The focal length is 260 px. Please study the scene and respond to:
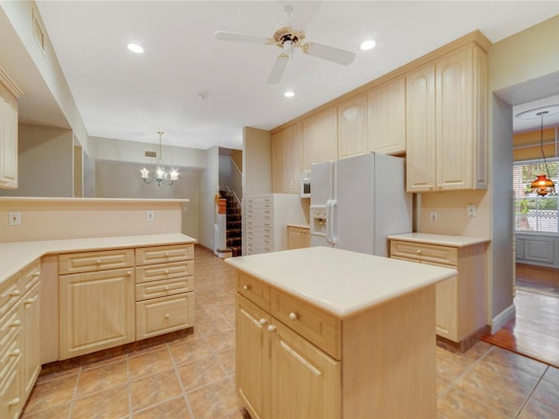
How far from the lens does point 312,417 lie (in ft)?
3.29

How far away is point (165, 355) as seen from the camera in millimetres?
2217

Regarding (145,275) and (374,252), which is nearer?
(145,275)

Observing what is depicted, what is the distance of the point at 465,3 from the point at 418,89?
882 mm

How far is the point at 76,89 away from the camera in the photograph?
3608 mm

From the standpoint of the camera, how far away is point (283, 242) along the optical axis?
15.0 feet

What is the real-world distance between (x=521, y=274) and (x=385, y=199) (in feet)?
12.6

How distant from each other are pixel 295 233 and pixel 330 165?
153 centimetres

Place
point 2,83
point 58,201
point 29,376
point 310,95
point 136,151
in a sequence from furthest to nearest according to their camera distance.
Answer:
point 136,151 → point 310,95 → point 58,201 → point 2,83 → point 29,376

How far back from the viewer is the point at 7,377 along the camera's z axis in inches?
50.9

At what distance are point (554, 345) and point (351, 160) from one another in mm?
2503

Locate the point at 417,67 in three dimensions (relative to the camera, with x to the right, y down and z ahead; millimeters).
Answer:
(1547, -1593, 2911)

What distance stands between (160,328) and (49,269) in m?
0.99

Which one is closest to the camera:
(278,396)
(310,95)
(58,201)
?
(278,396)

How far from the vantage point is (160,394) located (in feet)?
5.75

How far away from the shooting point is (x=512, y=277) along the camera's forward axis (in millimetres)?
2977

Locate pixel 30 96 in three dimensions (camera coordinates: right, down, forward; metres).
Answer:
(-2.53, -1.14, 2.60)

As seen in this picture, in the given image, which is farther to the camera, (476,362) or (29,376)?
(476,362)

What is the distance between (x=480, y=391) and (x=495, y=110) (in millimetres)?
2527

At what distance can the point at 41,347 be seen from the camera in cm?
190

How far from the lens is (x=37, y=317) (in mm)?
1779

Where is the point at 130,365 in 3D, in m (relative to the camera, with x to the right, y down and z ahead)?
(-1.20, 1.25, 2.07)

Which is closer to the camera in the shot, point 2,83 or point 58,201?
point 2,83
